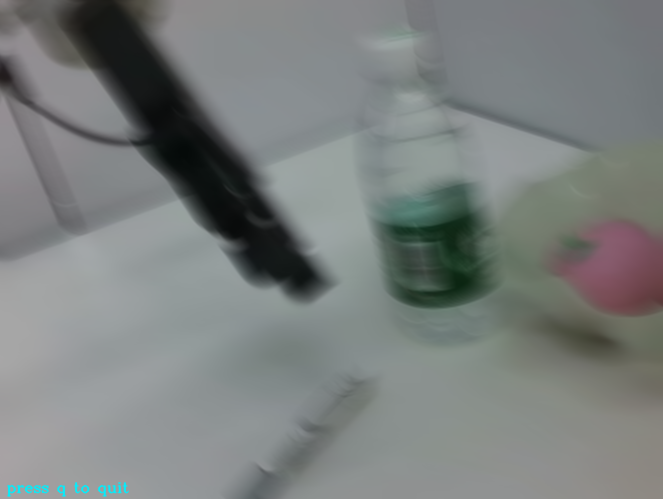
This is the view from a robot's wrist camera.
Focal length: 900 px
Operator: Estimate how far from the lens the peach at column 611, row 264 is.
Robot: 0.472 m
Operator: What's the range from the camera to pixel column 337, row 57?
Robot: 0.932 m
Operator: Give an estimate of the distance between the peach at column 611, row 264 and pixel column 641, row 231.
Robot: 0.029 m
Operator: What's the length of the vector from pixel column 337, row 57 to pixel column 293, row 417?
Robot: 0.516 m
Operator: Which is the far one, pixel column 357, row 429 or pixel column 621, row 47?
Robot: Pixel column 621, row 47
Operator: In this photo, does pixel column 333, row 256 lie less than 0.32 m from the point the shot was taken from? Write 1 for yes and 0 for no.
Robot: 0
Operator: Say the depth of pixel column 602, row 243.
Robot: 0.481 m
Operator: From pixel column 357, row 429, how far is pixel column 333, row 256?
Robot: 0.224 m
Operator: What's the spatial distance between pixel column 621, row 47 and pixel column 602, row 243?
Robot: 0.246 m
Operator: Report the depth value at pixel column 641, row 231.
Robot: 0.484 m
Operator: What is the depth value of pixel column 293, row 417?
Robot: 0.506 m
